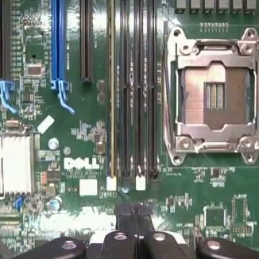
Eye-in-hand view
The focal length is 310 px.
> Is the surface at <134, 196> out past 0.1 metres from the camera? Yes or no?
yes
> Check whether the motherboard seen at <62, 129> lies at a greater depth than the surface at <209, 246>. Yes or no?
yes
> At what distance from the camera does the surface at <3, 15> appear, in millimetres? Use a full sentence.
Along the camera's viewing axis, the surface at <3, 15> is 223 millimetres out.
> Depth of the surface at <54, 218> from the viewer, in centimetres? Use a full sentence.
From where the picture was taken, the surface at <54, 218> is about 23.8 centimetres away.
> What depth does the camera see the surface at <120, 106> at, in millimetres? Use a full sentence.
From the lens, the surface at <120, 106> is about 234 millimetres away.
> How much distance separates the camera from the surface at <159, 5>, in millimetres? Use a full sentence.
Relative to the camera, the surface at <159, 5> sits at a depth of 233 millimetres.
